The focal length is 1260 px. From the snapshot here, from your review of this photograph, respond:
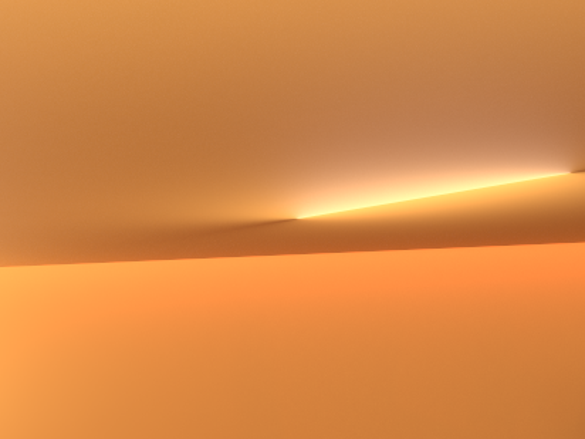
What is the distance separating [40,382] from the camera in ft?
31.9

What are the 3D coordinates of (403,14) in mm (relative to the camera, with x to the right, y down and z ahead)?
(238, -443, 2860)

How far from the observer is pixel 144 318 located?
385 inches

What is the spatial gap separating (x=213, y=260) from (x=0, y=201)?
4328mm

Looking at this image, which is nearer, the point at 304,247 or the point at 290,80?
the point at 290,80

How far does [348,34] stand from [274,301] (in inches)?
272

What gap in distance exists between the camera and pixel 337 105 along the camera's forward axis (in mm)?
3840

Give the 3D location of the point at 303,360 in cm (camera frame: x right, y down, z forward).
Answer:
(8, 109, 978)

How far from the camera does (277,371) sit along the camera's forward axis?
32.0 ft

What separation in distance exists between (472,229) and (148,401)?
309cm

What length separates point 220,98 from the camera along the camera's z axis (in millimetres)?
3636

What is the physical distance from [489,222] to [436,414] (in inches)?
101

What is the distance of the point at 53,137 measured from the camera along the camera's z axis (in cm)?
409

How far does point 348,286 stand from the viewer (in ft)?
32.3

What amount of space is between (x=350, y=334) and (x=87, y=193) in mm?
4612

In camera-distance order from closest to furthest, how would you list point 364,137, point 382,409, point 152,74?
point 152,74
point 364,137
point 382,409

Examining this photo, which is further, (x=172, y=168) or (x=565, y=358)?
(x=565, y=358)

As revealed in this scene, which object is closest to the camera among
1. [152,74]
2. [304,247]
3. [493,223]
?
[152,74]

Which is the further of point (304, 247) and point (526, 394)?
point (526, 394)

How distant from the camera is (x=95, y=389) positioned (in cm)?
972

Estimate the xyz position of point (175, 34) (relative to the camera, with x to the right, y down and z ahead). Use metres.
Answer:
(-0.27, -0.42, 2.90)

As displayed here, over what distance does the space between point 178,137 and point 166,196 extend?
1.54 meters

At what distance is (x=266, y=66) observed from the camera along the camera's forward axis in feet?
10.7
